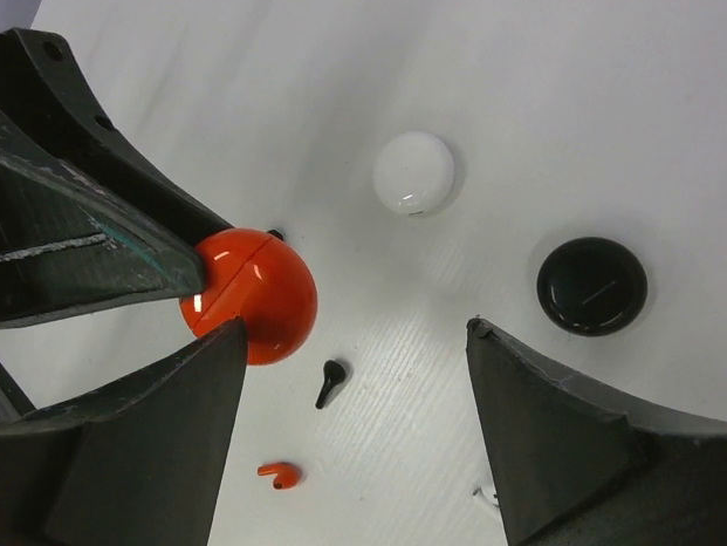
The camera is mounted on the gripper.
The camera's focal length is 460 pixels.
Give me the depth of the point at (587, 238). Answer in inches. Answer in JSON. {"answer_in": 8.9}
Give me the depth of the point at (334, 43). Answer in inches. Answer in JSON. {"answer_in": 12.5}
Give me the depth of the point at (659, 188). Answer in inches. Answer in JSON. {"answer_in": 8.9}
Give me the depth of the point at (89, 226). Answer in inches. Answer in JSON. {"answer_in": 5.7}
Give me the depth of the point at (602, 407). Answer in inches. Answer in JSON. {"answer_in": 3.0}
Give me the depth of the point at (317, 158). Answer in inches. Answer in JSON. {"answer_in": 12.3}
